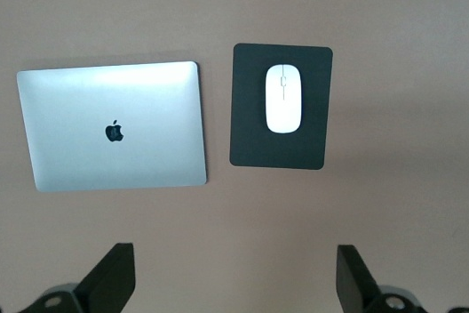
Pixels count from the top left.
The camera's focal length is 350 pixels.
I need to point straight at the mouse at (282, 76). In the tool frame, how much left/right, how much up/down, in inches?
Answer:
right: 2.0 inches; up: 4.6 inches
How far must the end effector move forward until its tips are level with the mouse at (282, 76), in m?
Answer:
0.404 meters
